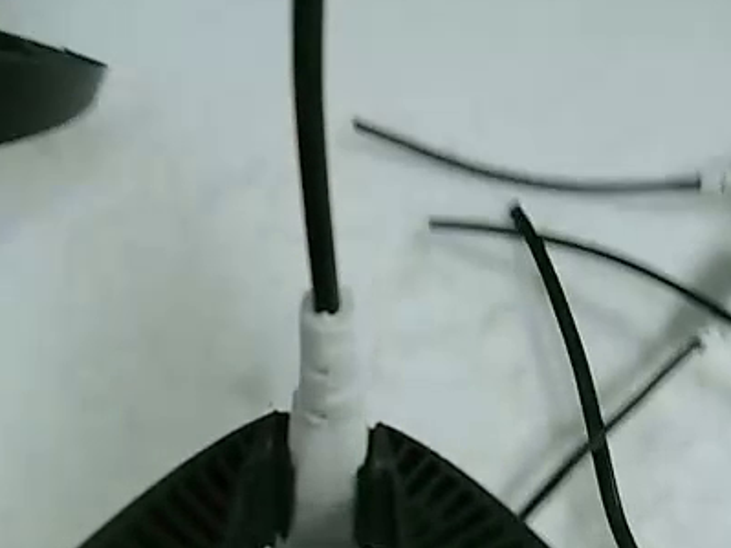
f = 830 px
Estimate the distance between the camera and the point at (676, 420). 26.9 cm
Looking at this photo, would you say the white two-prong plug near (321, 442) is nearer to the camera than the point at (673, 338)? yes
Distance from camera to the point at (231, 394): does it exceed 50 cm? no
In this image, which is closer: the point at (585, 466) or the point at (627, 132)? the point at (585, 466)
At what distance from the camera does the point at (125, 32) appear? 35.6 cm
